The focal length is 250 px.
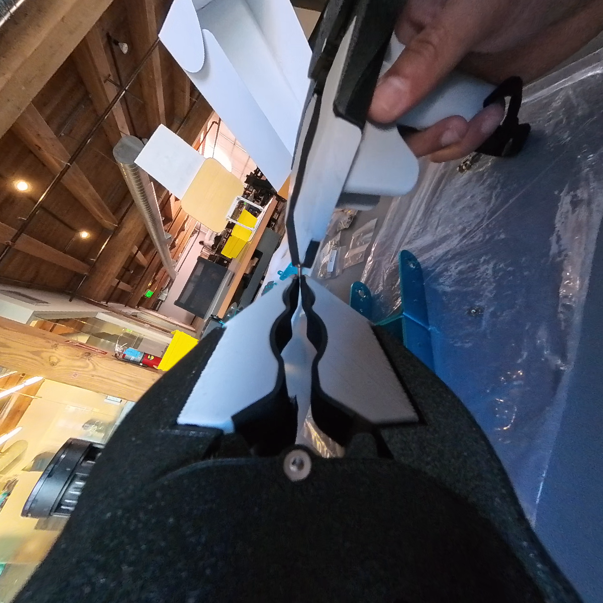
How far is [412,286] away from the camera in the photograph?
0.595 ft

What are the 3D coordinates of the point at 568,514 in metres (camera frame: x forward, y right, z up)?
(0.089, 0.094, -0.075)

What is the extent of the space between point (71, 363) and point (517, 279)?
277.4cm

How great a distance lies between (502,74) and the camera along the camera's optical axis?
146 millimetres

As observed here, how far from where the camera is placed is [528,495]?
0.324 ft

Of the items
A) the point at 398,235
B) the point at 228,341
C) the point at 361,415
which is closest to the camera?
the point at 361,415

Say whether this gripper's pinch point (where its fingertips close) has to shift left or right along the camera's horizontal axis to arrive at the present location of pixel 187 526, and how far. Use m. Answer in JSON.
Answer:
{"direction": "left", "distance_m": 0.019}

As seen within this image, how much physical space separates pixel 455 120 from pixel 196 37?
409 mm

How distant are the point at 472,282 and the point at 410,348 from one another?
0.059 metres

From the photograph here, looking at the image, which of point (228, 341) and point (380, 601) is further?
point (228, 341)

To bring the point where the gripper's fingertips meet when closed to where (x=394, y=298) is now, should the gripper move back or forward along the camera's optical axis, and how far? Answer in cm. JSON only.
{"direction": "forward", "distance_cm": 6.1}

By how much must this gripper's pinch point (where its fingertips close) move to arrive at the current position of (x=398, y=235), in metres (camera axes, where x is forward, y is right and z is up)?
(0.096, 0.095, 0.050)

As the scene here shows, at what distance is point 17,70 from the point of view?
1.971 m

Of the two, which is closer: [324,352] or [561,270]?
[324,352]

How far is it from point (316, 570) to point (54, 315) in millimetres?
4940

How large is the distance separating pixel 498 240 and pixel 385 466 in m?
0.165

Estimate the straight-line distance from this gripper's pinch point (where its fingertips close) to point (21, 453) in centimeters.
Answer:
491.8

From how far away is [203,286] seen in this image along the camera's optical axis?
2.036 m

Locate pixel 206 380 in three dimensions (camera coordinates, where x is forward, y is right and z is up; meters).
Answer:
(0.074, -0.028, -0.023)

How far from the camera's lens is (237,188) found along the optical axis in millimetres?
1377

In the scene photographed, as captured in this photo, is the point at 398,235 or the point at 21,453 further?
the point at 21,453

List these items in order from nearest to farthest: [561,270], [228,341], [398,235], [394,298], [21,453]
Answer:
[228,341]
[561,270]
[394,298]
[398,235]
[21,453]

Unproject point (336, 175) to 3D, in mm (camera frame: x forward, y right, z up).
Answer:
(114, 16, 57)

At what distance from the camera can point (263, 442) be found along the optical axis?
22.1 cm

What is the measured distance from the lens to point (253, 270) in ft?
4.566

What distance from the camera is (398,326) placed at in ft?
0.561

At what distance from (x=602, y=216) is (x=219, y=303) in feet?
4.397
